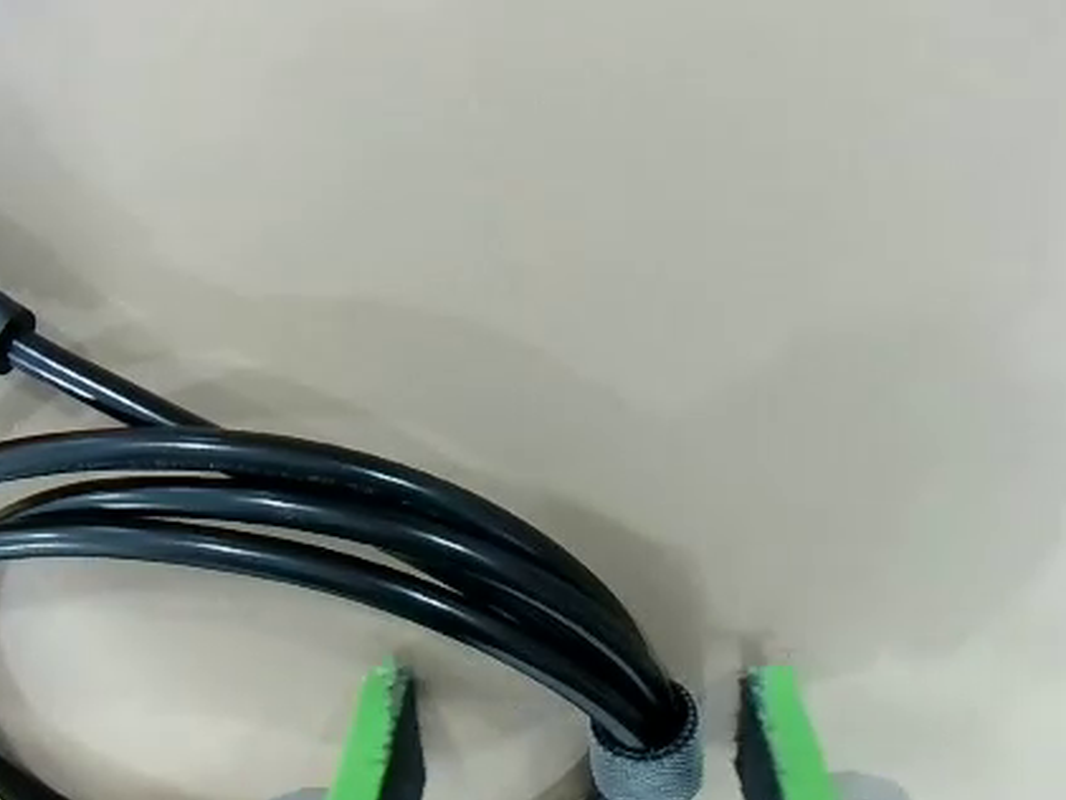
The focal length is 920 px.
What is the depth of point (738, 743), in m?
0.154
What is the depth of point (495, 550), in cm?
12.7
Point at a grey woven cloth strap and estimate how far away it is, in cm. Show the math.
Position in the image: (646, 770)
Edge pixels: (593, 780), (702, 746)
Apparent size = √((702 − 593)² + (780 − 746)²) = 114 px
Real size ≈ 1.8 cm
Depth = focal length × real size ÷ apparent size = 920 × 1.8 ÷ 114 = 14.5 cm
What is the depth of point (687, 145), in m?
0.126
